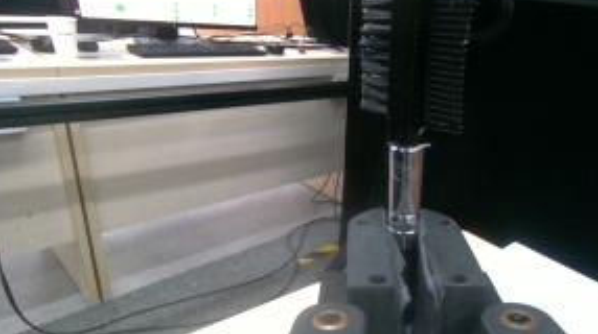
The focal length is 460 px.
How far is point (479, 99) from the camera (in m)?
1.283
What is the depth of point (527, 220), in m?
1.254
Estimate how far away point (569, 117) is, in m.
1.109
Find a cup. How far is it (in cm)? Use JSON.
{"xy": [61, 26], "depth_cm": 118.9}
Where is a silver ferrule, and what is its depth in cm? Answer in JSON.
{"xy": [406, 155], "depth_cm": 9.1}
